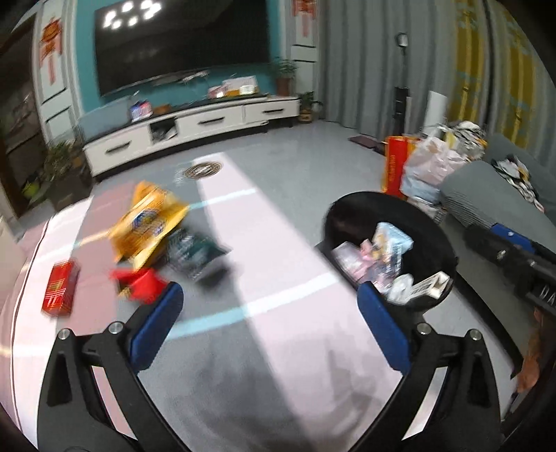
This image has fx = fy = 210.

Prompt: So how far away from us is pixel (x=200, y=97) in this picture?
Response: roughly 169.7 centimeters

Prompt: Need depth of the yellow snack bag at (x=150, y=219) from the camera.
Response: roughly 22.7 centimeters

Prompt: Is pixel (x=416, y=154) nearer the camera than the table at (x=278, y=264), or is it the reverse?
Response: the table at (x=278, y=264)

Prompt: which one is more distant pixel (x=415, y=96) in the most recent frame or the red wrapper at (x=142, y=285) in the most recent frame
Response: pixel (x=415, y=96) in the most recent frame

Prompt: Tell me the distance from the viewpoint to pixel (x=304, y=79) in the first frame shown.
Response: roughly 207.7 centimeters

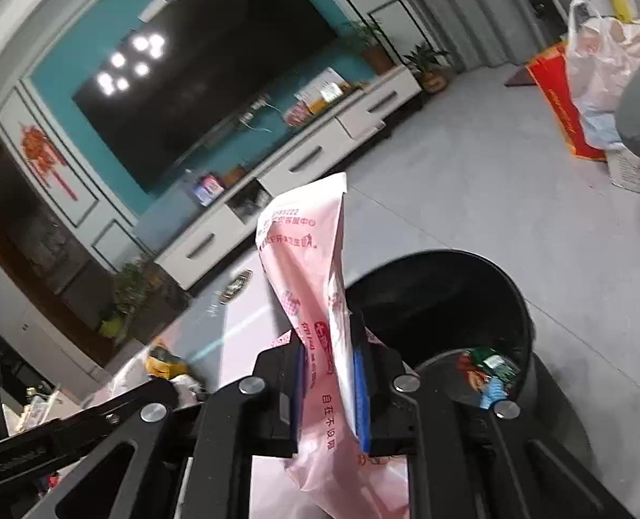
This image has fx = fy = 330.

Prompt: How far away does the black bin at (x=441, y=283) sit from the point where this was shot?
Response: roughly 29.6 centimeters

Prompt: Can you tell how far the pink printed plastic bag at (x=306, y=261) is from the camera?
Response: roughly 11.0 centimeters

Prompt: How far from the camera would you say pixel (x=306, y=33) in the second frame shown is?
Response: roughly 179.2 centimeters

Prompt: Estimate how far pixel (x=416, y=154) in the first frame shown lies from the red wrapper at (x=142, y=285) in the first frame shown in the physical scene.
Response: roughly 101.2 centimeters

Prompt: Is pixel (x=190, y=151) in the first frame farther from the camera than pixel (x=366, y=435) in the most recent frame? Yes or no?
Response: yes

